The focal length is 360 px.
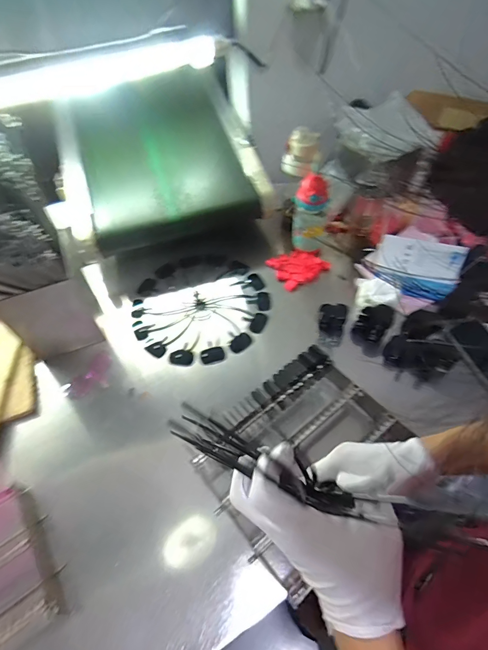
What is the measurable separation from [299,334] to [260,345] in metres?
0.098

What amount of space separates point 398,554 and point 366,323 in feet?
1.816

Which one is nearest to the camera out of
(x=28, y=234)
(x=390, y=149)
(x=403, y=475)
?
(x=403, y=475)

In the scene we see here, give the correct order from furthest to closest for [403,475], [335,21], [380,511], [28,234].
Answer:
[335,21] → [28,234] → [403,475] → [380,511]

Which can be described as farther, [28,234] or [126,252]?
[126,252]

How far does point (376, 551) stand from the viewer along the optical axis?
252 millimetres

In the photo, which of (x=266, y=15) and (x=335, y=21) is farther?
(x=266, y=15)

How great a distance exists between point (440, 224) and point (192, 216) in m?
0.624

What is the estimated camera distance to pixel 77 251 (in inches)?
31.86

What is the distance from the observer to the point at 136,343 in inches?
31.64

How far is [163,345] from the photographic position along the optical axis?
0.808 meters

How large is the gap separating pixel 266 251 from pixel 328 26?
513mm

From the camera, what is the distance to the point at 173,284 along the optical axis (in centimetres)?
89.7

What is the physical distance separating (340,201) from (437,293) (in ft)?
1.220

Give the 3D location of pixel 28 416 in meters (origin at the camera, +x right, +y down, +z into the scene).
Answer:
(-0.421, 0.179, 0.703)

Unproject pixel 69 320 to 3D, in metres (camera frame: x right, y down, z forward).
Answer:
(-0.366, -0.010, 0.752)

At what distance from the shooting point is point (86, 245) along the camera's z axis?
2.689 feet

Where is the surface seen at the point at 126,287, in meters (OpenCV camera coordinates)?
(-0.298, -0.094, 0.907)

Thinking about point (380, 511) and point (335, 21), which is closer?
point (380, 511)

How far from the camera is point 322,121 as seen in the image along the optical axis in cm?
93.0

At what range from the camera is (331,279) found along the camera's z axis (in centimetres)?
89.2

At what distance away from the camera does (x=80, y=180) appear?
91.1 centimetres

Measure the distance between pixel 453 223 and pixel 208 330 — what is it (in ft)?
2.229
